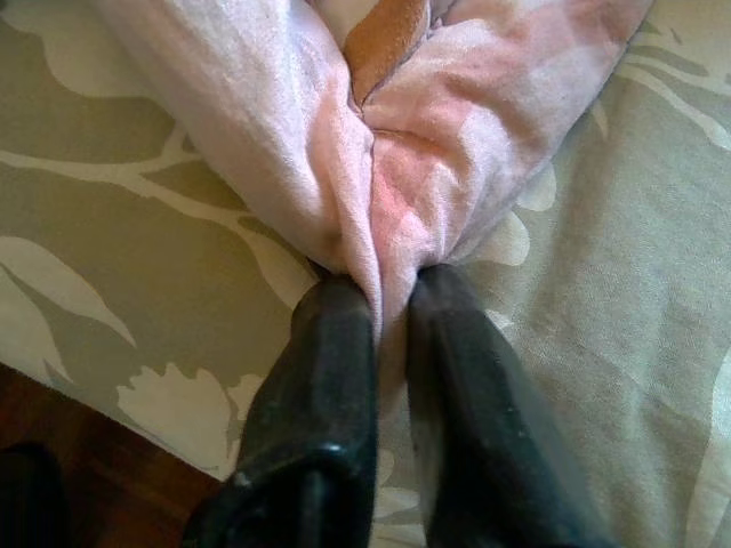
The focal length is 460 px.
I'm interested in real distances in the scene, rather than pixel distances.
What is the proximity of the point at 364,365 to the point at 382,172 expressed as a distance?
0.043 meters

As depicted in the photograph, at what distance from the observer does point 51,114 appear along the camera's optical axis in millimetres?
99

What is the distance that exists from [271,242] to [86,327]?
0.053m

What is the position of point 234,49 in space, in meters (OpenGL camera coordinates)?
(-0.021, 0.037, -0.076)

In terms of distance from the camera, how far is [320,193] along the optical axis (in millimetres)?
86

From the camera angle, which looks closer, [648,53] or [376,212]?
[376,212]

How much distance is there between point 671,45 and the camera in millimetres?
116

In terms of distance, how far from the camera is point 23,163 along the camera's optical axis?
10.1cm

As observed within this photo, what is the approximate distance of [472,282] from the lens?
0.319 feet

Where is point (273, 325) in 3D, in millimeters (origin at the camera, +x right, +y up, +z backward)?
(-19, -12, -100)

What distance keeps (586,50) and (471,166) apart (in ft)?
0.155

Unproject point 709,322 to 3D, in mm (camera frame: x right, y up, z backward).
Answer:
(84, -13, -107)

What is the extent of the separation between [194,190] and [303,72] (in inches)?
1.36

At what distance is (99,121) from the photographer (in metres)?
0.099

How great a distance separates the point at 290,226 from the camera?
0.306 feet

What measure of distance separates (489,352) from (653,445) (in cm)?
6.7

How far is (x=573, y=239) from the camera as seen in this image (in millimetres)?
106

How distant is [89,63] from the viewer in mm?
97

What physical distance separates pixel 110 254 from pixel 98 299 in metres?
0.012

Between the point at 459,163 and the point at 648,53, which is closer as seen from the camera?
the point at 459,163
